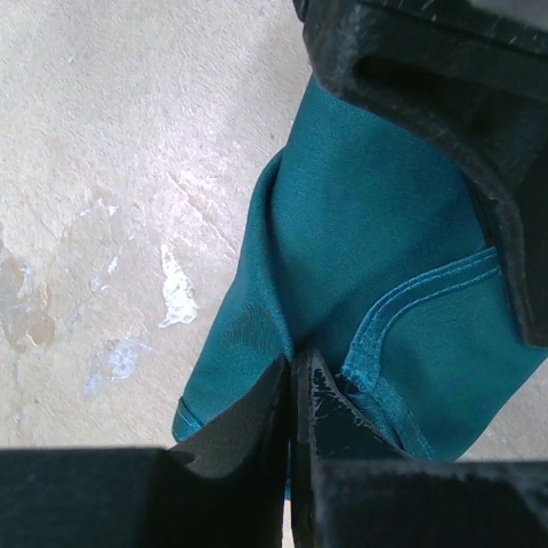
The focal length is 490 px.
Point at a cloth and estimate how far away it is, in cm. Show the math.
Location: (367, 284)
Endpoints: (239, 259), (537, 365)
Size in pixels = √((537 − 239)² + (365 − 259)²) = 316 px
Physical size ≈ 10.1 cm
Distance from the camera = focal length × physical size / size in pixels = 490 × 10.1 / 316 = 15.7 cm
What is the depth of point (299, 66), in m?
0.154
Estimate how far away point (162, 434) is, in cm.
19.6
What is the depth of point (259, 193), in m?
0.158
